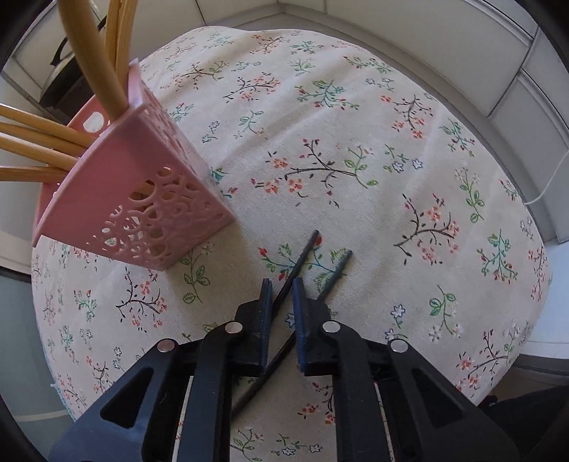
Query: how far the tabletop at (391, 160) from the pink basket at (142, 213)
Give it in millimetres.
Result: Straight line: 159mm.
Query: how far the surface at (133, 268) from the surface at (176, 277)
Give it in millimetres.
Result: Straight line: 46mm.
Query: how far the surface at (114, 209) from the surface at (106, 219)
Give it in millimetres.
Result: Straight line: 7mm.
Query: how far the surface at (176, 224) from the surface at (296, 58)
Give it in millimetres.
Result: Straight line: 217mm.
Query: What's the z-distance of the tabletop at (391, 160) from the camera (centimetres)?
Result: The tabletop at (391, 160) sits about 14.0cm away.
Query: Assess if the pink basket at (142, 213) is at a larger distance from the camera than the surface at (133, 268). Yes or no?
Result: No
